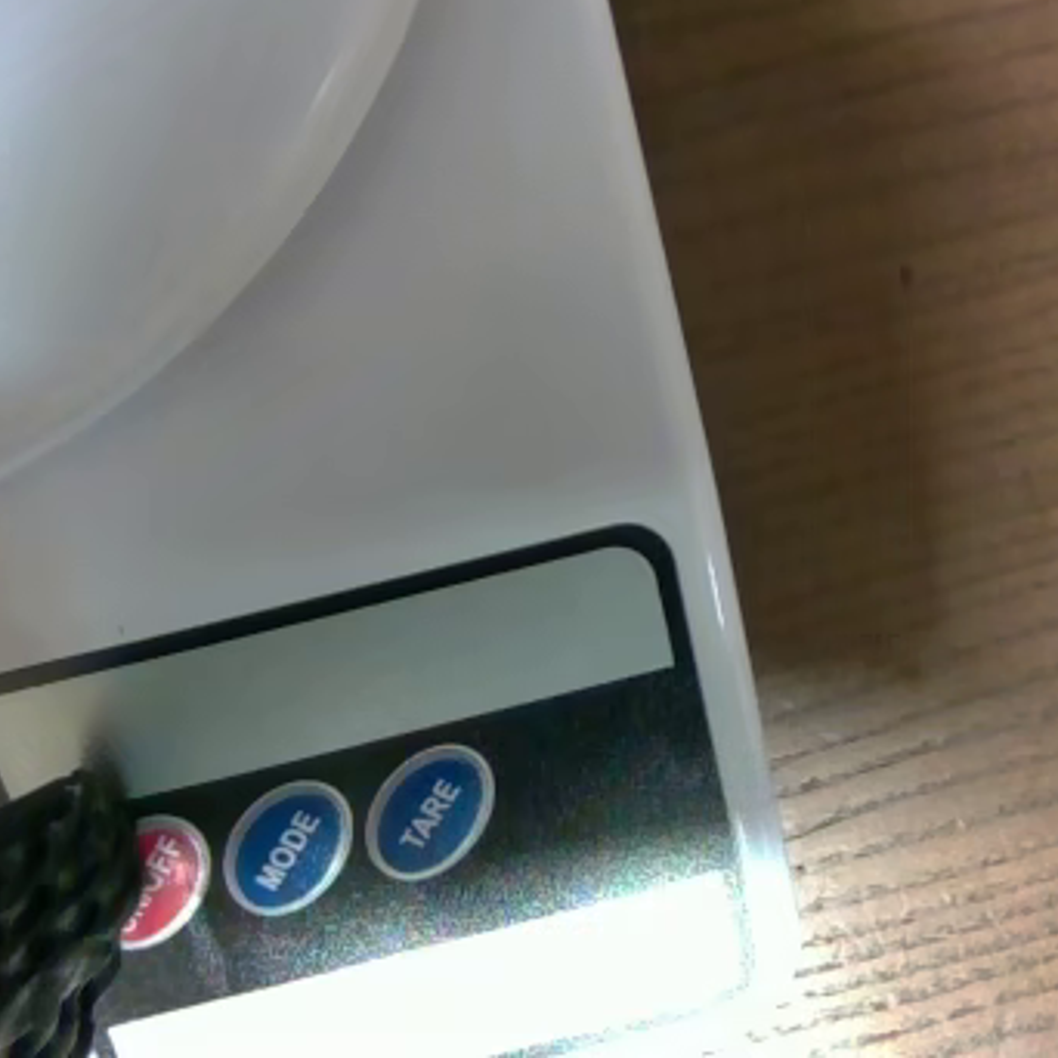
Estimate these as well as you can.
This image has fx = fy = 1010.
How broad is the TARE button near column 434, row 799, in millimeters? ~10 millimeters
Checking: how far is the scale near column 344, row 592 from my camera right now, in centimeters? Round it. ~9 centimeters
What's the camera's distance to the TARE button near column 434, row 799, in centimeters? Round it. ~10 centimeters
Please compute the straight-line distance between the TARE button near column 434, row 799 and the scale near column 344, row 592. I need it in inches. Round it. ~1 inch
